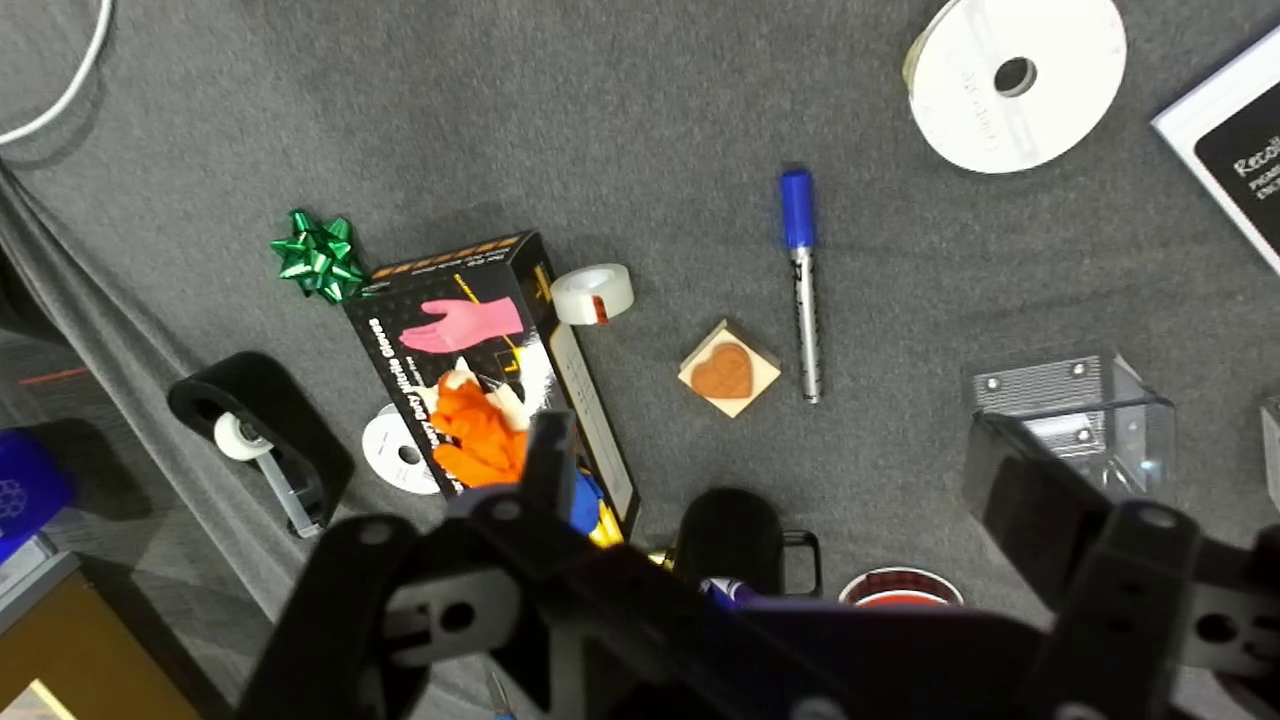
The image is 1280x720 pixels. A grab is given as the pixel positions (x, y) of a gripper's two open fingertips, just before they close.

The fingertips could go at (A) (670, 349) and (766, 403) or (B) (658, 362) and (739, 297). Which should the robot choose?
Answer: A

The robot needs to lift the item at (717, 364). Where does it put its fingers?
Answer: [[689, 333], [769, 396]]

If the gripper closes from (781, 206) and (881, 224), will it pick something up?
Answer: No

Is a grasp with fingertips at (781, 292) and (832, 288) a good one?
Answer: Yes

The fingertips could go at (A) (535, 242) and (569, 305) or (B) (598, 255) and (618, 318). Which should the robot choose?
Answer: B

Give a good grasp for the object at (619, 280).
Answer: [[566, 258], [623, 319]]

